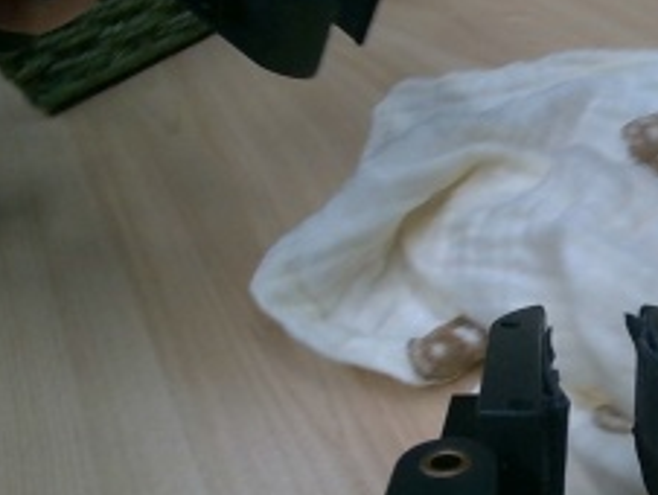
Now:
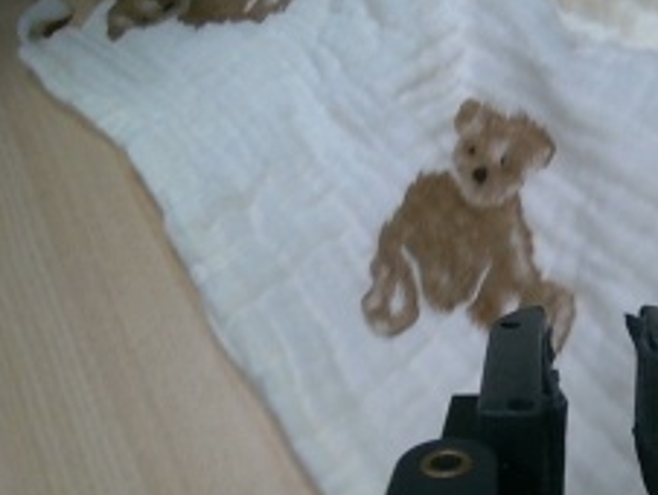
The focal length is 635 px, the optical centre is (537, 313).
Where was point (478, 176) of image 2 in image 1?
hidden
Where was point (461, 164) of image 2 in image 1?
hidden
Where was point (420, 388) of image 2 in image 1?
out of view
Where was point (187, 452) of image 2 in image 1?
out of view
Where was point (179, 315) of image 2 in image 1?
out of view
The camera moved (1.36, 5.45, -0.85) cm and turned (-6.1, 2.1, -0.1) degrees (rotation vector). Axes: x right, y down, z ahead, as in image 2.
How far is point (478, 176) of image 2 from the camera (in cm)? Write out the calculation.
Match in image 1: hidden, so can't triangulate
Depth ≈ 18.3 cm
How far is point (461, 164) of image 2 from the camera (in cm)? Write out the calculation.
Match in image 1: hidden, so can't triangulate
Depth ≈ 18.5 cm
